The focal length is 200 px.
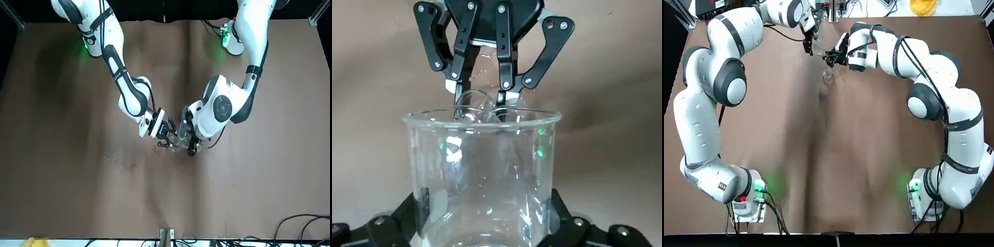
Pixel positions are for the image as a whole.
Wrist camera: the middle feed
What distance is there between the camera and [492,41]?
16.2cm

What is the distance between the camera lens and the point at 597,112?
333 mm

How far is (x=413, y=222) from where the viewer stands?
4.62 inches

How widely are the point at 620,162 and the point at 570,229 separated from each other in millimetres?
291

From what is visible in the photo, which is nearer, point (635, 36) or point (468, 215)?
point (468, 215)

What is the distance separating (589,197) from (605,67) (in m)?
0.22

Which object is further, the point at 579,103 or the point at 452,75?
the point at 579,103

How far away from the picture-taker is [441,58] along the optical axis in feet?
0.59

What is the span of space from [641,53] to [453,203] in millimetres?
376

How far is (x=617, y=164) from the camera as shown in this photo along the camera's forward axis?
32.7 centimetres

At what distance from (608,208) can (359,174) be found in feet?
1.38

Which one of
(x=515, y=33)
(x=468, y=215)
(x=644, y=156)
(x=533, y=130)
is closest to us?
(x=515, y=33)

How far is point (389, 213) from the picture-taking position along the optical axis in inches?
12.93

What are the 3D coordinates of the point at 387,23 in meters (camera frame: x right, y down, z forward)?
(-0.195, -0.182, 0.350)

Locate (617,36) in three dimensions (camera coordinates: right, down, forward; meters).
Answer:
(0.204, -0.155, 0.338)

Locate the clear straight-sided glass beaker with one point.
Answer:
(483, 174)

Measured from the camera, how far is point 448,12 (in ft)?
0.55

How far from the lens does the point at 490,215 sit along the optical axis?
18.6cm
